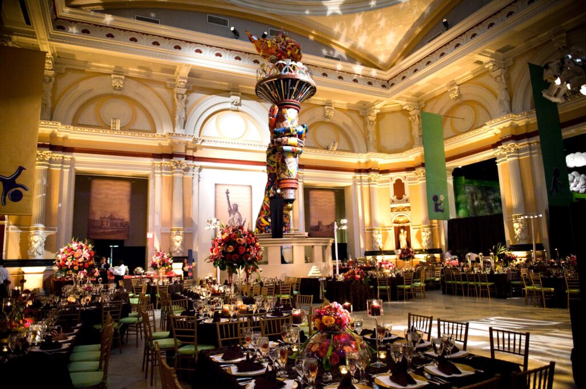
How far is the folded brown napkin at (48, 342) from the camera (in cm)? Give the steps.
Endpoints: (39, 344), (61, 344)
Physical size ~ 21.5 cm
Size in pixels = 61 - 39 = 22 px
Focal length ~ 390 px
Distance = focal length * physical size / size in pixels = 390 * 21.5 / 22 = 381.1 cm
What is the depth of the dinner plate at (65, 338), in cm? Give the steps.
Endpoints: (57, 339), (75, 337)
Physical size ~ 18.4 cm
Size in pixels = sqrt((75 - 57)**2 + (339 - 337)**2) = 18 px
Distance = focal length * physical size / size in pixels = 390 * 18.4 / 18 = 398.7 cm
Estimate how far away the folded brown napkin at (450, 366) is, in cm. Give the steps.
Endpoints: (438, 357), (461, 373)
Physical size ~ 18.5 cm
Size in pixels = sqrt((461 - 438)**2 + (373 - 357)**2) = 28 px
Distance = focal length * physical size / size in pixels = 390 * 18.5 / 28 = 257.7 cm
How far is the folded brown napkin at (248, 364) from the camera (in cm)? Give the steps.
Endpoints: (237, 371), (264, 366)
Physical size ~ 19.6 cm
Size in pixels = sqrt((264 - 237)**2 + (371 - 366)**2) = 27 px
Distance = focal length * physical size / size in pixels = 390 * 19.6 / 27 = 283.1 cm
